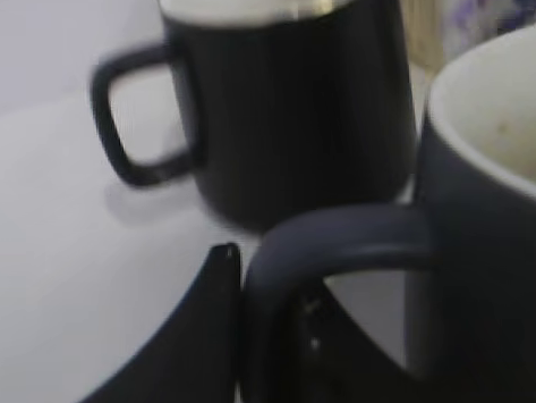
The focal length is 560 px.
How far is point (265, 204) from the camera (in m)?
0.192
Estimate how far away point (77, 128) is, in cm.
30.6
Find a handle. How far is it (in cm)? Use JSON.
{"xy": [138, 175], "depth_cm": 20.4}
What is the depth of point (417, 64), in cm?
28.9
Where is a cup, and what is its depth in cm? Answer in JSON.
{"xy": [282, 50], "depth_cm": 16.4}
